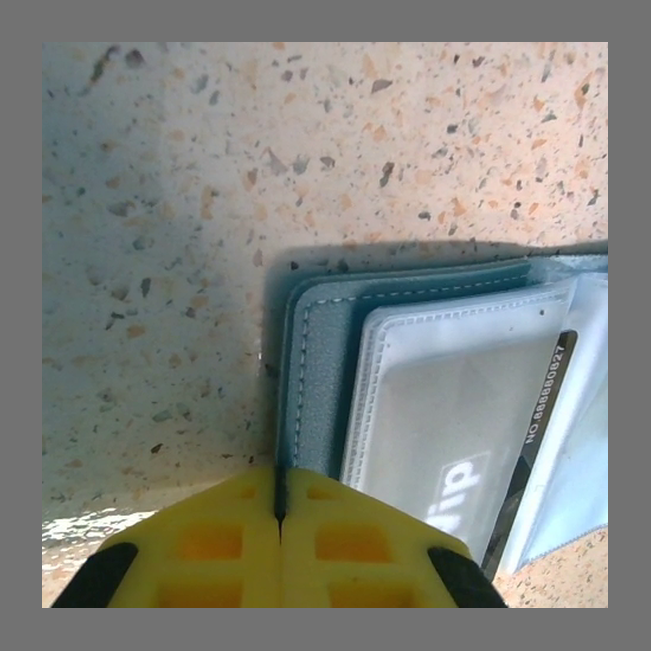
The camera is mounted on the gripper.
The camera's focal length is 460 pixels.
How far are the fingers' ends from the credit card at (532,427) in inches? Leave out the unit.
2.7
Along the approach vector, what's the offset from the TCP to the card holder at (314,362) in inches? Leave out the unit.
0.2
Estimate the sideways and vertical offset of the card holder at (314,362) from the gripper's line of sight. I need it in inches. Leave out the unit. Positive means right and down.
0.2, -1.1
